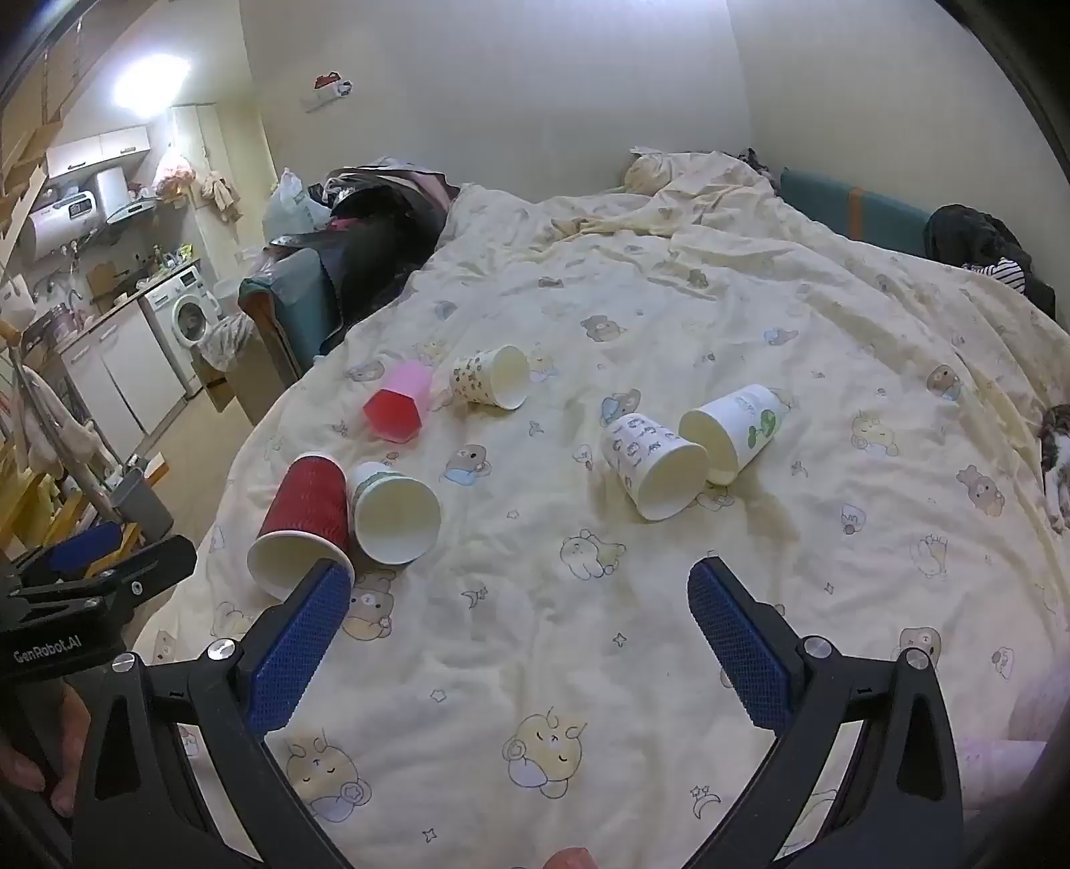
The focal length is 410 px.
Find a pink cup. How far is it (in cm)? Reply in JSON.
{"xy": [395, 412], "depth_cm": 42.4}
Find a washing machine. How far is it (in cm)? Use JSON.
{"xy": [180, 309], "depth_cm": 193.9}
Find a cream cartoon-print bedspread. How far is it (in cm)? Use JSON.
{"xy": [510, 698], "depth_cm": 21.7}
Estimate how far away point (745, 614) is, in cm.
7.4
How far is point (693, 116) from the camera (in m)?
1.156
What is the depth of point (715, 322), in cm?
49.5
